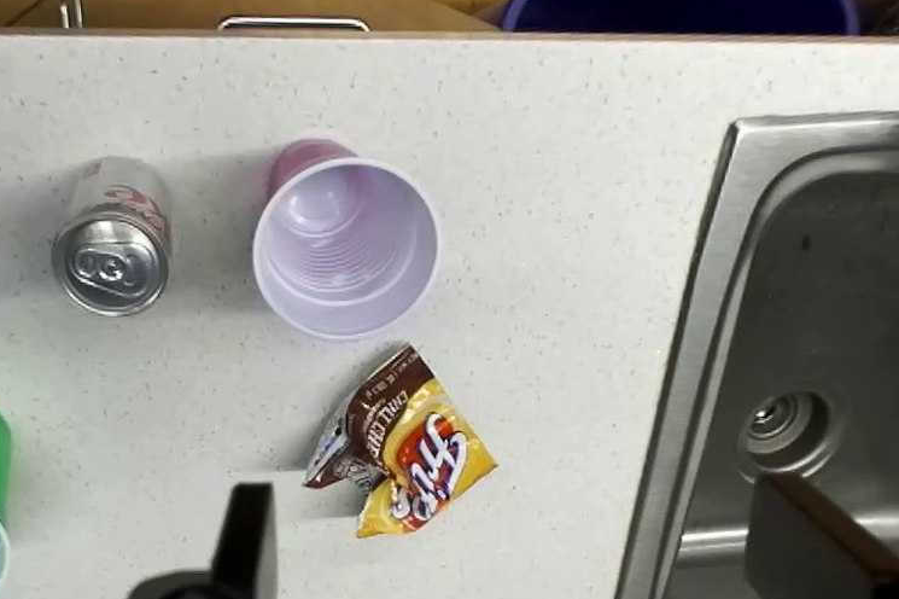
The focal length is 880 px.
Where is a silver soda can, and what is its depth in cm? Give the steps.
Position in the image: (111, 253)
Edge pixels: (63, 229), (171, 243)
Apparent size = sqrt((171 - 63)^2 + (243 - 229)^2) = 109 px
Physical size: about 5.0 cm
Distance from the camera = focal length * physical size / apparent size = 880 * 5.0 / 109 = 40.4 cm
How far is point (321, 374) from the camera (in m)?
0.596
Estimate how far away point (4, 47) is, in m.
0.470
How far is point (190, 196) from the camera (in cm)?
52.4
